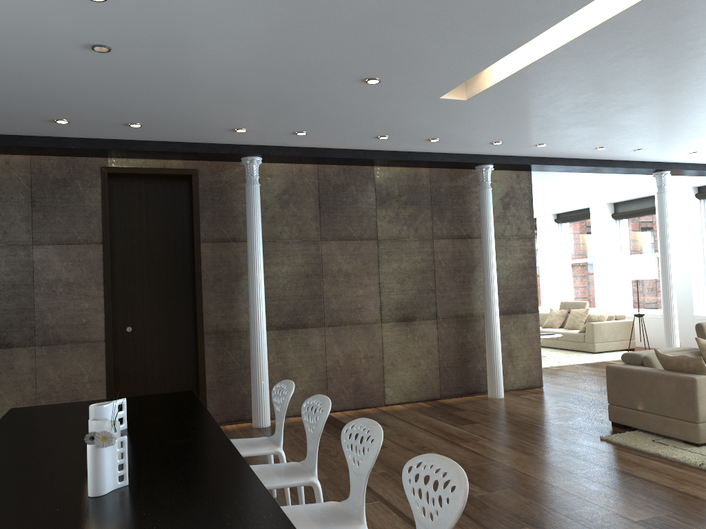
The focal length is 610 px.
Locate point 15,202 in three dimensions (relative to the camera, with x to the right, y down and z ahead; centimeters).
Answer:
(-334, -62, 605)

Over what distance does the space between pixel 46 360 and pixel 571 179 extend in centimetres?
776

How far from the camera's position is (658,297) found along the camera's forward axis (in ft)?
39.7

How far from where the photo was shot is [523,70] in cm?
453

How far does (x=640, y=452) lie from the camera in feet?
16.3

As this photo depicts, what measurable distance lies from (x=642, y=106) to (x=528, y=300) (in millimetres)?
3161

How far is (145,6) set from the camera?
10.7 feet

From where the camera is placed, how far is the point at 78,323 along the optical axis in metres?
6.19

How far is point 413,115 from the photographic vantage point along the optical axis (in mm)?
5606

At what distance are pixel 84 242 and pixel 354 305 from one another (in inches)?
119

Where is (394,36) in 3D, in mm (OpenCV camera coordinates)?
(255, -1422, 3805)

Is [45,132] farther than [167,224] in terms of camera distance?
No

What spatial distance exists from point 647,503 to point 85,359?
16.9ft

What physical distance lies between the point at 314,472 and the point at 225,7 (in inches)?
101

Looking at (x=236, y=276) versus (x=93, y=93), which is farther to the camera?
(x=236, y=276)

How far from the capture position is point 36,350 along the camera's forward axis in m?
6.05

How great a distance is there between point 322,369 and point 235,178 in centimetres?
239

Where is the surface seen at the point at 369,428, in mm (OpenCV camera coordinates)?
(72, 735, 2734)

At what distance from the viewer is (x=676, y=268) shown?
1129 cm

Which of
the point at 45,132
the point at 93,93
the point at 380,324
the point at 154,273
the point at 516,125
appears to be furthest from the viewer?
the point at 380,324

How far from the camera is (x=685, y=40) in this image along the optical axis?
408 centimetres

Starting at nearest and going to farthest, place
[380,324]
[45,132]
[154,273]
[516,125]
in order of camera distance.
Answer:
[45,132] < [516,125] < [154,273] < [380,324]
